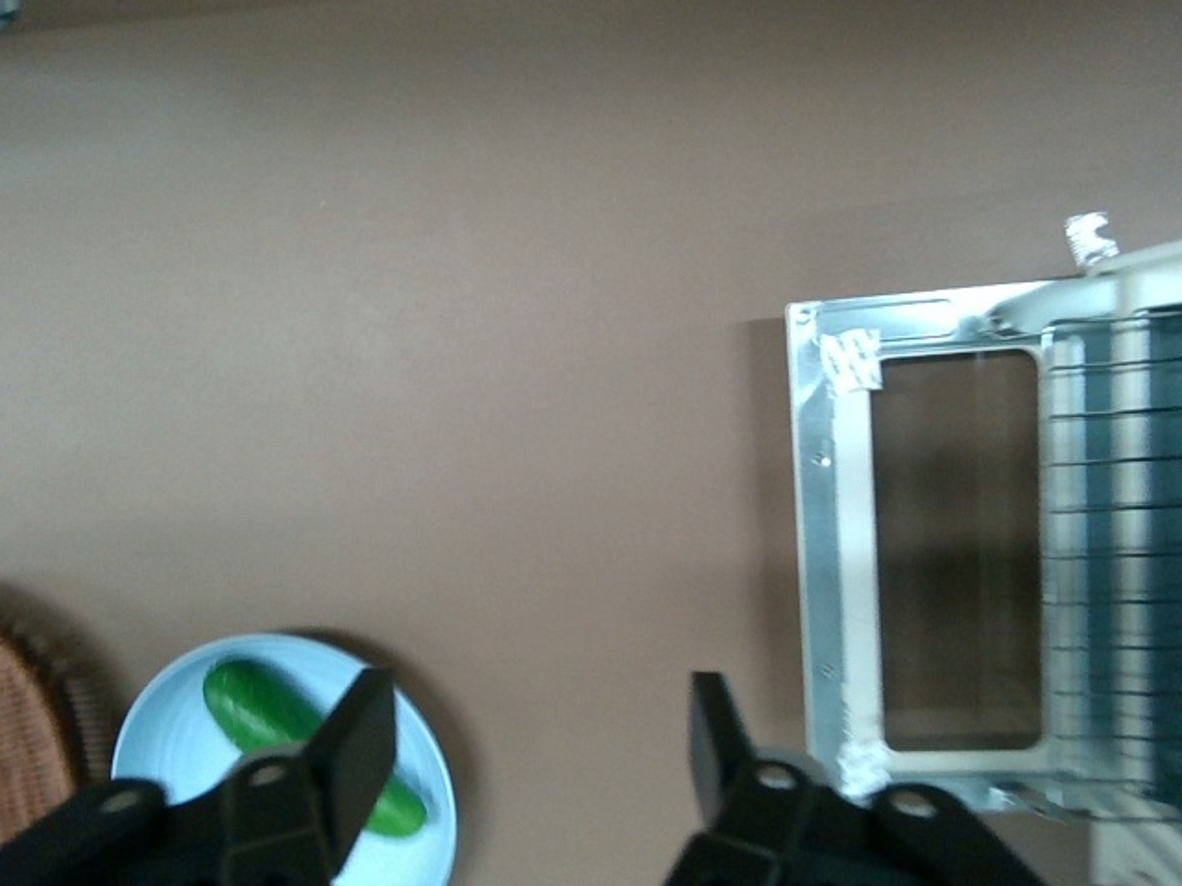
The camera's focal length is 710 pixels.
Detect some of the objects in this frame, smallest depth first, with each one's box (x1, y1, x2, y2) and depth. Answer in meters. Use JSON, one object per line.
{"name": "metal toaster oven", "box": [787, 244, 1182, 884], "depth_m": 0.416}
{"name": "green cucumber", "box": [203, 659, 427, 836], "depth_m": 0.430}
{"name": "brown wicker basket", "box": [0, 585, 116, 844], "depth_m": 0.447}
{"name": "light blue plate", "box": [113, 635, 458, 886], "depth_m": 0.461}

